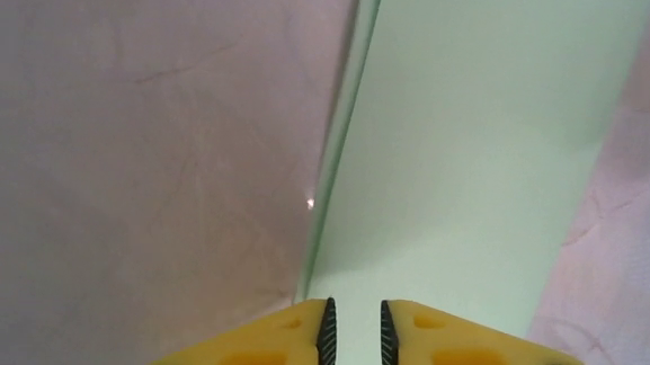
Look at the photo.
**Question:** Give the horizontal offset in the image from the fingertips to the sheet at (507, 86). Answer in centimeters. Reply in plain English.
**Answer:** The horizontal offset in the image from the tool tip to the sheet at (507, 86) is 3.8 centimeters right.

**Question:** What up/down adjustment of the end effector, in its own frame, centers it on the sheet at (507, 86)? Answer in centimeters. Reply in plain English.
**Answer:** In the gripper's frame, the vertical correction needed to align with the sheet at (507, 86) is 3.9 centimeters up.

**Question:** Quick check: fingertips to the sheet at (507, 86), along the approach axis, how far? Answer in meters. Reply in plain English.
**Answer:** Counting only the direction the gripper points, the sheet at (507, 86) is ahead of the jaw tips by 0.041 meters.

